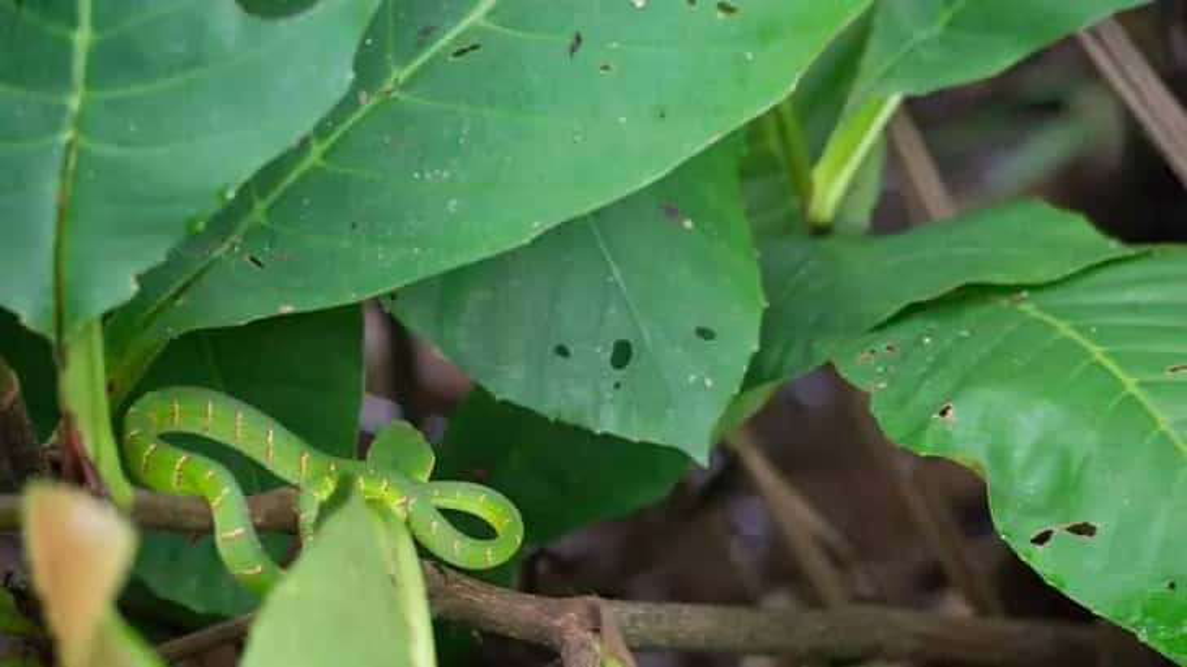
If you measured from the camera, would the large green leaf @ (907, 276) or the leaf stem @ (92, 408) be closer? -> the leaf stem
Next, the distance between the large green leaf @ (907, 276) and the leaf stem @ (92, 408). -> approximately 29.9 cm
